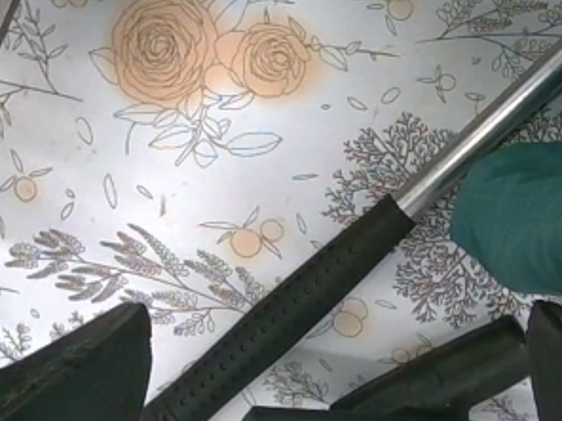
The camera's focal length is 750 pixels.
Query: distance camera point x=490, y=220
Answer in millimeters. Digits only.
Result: 192
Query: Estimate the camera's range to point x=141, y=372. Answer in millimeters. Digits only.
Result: 146
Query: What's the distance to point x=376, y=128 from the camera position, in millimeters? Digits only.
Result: 263
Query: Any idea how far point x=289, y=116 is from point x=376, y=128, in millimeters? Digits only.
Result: 32
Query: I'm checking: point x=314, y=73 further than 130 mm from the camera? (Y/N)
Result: Y
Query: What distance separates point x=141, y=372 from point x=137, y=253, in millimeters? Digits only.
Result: 145
